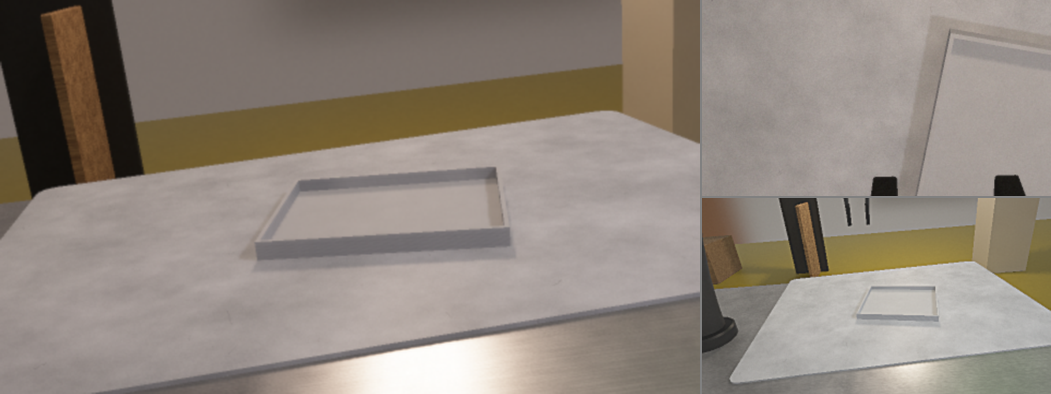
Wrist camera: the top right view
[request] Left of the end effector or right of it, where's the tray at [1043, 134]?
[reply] right
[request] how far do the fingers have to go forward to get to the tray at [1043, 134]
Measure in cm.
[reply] approx. 15.0 centimetres
